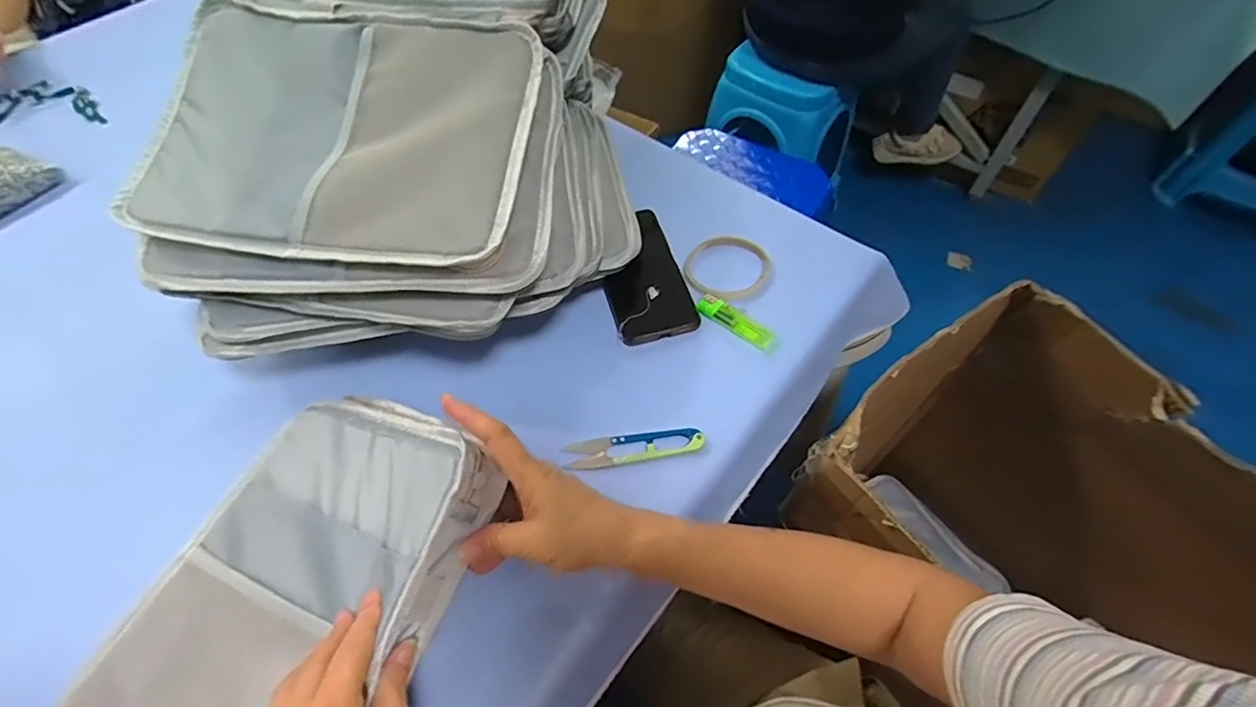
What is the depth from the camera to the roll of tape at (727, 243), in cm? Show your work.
Opposite edges: (682, 268), (773, 268)
Actual span across the line of sight ≈ 9.7 cm
Span in pixels = 773 − 682 = 91 px
Focal length ≈ 550 px
Depth = focal length × actual span ÷ span in pixels = 550 × 9.7 ÷ 91 = 58.6 cm
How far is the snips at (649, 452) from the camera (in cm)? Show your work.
Opposite edges: (566, 464), (705, 443)
Actual span across the line of sight ≈ 12.1 cm
Span in pixels = √((705 − 566)² + (464 − 443)²) = 141 px
Depth = focal length × actual span ÷ span in pixels = 550 × 12.1 ÷ 141 = 47.2 cm
